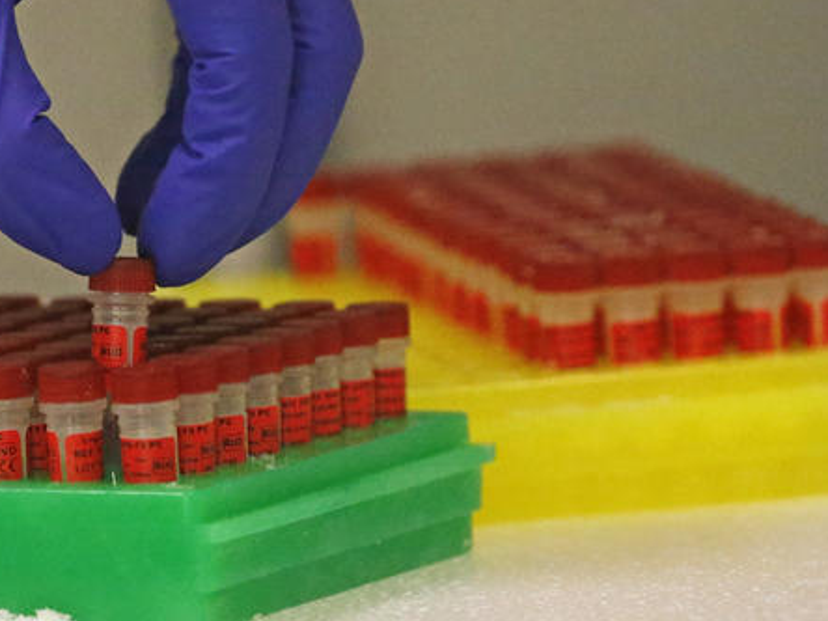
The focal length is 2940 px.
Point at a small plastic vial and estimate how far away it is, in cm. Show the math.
Position in the image: (73, 418)
Endpoints: (69, 360), (77, 480)
Size in the image = sqrt((77 - 69)^2 + (480 - 360)^2) = 120 px
Real size: about 2.2 cm
Distance from the camera = focal length * real size / size in the image = 2940 * 2.2 / 120 = 53.9 cm
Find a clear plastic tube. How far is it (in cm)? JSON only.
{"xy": [0, 437], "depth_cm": 54.6}
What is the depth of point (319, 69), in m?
0.58
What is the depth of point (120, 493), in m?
0.53
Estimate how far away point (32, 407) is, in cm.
55.2
